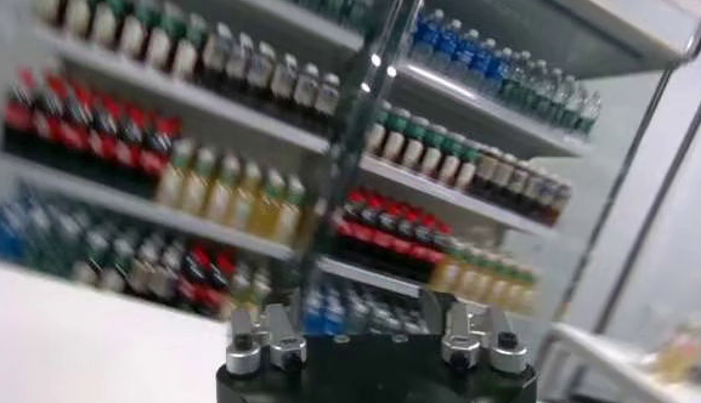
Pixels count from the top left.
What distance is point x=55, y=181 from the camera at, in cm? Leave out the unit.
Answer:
106.3
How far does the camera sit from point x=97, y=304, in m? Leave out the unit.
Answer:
0.463
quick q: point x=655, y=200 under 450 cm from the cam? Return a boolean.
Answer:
True
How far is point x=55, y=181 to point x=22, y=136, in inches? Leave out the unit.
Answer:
6.1
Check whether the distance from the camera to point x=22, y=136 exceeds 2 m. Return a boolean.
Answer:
False
